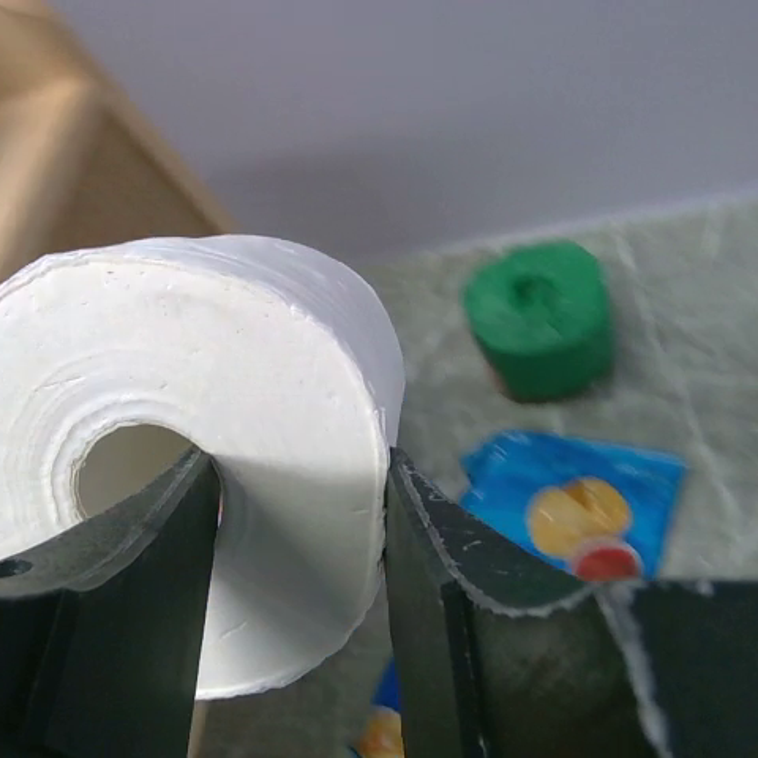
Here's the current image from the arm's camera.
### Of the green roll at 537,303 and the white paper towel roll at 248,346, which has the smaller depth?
white paper towel roll

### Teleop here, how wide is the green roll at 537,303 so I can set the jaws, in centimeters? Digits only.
10.6

